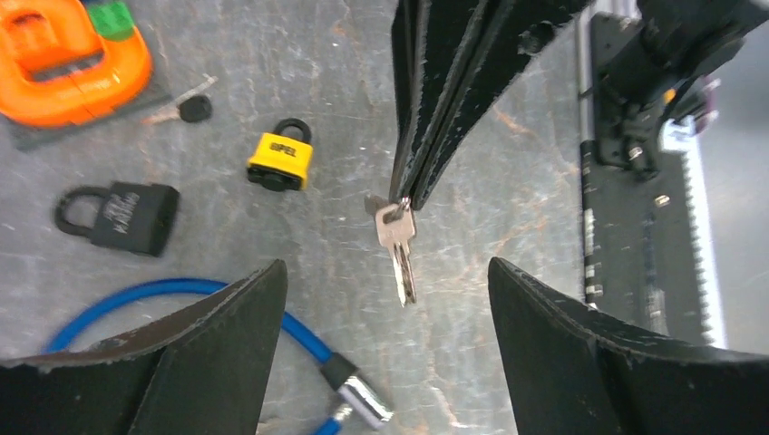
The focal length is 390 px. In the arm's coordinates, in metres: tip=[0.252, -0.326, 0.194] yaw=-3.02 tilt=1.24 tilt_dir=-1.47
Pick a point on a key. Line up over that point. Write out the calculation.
Key: pixel (399, 240)
Going straight down, the gripper lands at: (370, 318)
Gap right in the image ≈ 0.006 m
Gap up in the image ≈ 0.012 m
Image right, in the arm's axes = (cos(yaw), sin(yaw)) = (cos(-3.02), sin(-3.02)) = (-0.993, -0.121)
Image up, in the arm's axes = (-sin(yaw), cos(yaw)) = (0.121, -0.993)
Move = gap right · image right + gap up · image up = 0.006 · (-0.993, -0.121) + 0.012 · (0.121, -0.993) = (-0.005, -0.013) m
New position = tip + move = (0.252, -0.326) + (-0.005, -0.013) = (0.247, -0.339) m
Distance to move = √((-0.005)² + (-0.013)²) = 0.014 m
Already lined up (within 0.02 m)? 0.014 < 0.02, so yes
